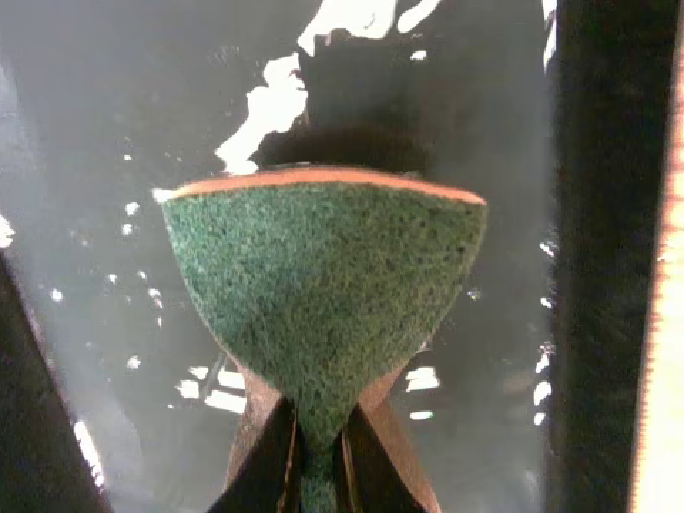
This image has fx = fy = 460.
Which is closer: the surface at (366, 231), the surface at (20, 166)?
surface at (366, 231)

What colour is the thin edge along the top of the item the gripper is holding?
Orange

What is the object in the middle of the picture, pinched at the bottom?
A scouring sponge

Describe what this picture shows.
A gripper is pinching a green scouring sponge above a shiny, dark grey surface with bright reflections on it.

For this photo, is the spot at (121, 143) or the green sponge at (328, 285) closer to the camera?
green sponge

